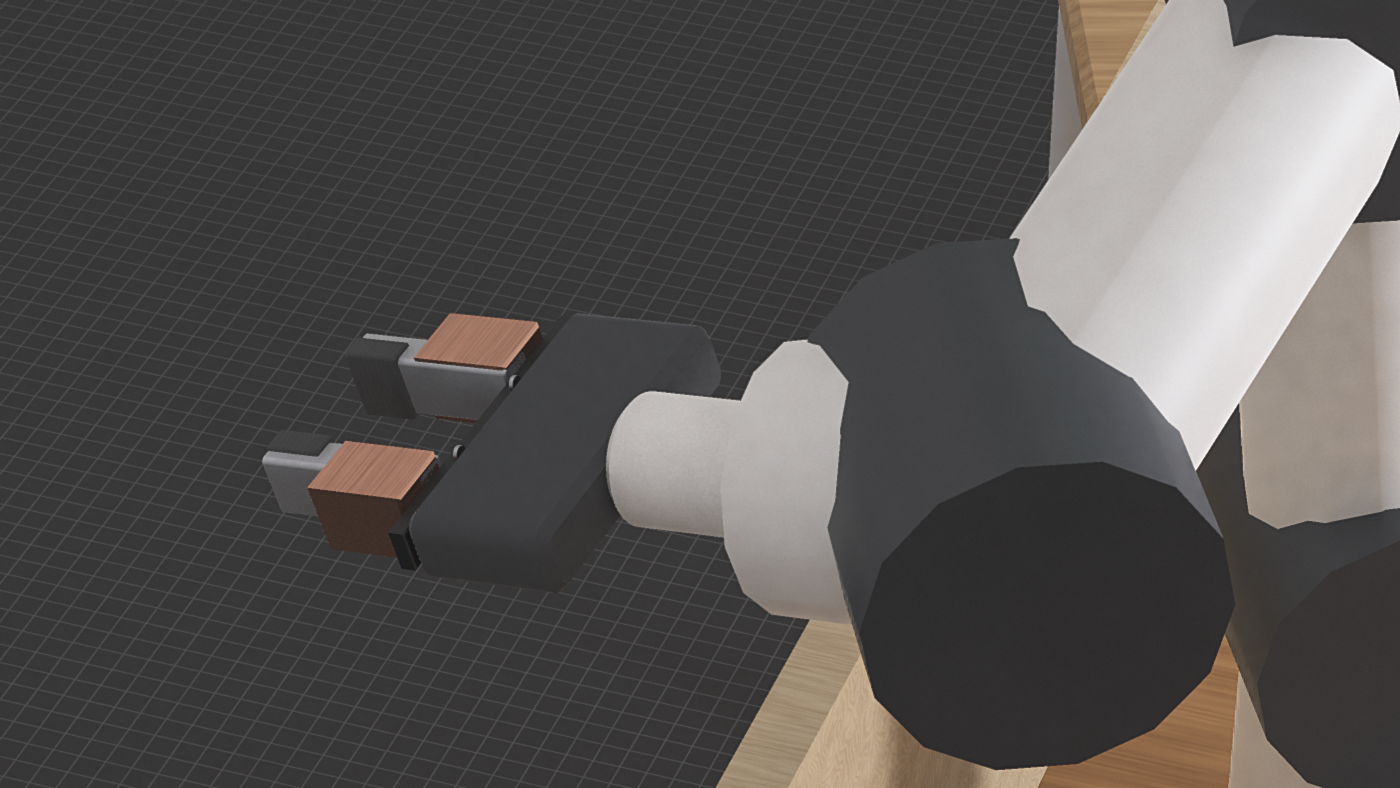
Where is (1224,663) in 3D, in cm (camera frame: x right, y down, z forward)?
(19.6, 10.1, 204.0)

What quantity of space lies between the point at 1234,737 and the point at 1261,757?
0.030 m

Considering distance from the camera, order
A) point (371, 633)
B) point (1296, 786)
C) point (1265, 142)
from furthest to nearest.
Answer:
point (371, 633)
point (1296, 786)
point (1265, 142)

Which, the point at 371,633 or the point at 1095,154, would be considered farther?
the point at 371,633

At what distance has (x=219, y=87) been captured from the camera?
3741mm

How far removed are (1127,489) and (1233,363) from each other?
89 mm

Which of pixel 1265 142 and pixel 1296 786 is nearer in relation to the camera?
pixel 1265 142

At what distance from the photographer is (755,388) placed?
1549 mm

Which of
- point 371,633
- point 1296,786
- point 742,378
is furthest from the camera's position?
point 742,378

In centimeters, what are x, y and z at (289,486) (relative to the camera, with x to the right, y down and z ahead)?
(-12.3, 2.8, 164.0)

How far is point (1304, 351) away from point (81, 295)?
1.941 metres

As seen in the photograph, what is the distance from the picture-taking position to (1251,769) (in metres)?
1.785

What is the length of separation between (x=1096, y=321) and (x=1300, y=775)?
26.2 centimetres

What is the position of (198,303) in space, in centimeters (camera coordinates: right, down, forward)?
(-32.3, -5.8, 351.5)

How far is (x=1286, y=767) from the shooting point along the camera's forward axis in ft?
5.803

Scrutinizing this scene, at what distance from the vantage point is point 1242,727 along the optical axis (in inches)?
70.28

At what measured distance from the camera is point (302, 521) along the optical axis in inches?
130.55

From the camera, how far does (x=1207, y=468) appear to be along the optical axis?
5.810 feet

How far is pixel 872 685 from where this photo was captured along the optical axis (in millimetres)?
1498

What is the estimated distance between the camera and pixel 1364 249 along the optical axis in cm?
164.2

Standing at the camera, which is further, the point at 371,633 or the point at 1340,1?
the point at 371,633

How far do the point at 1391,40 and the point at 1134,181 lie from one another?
9.3 cm

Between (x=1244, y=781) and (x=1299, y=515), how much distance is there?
0.121 metres
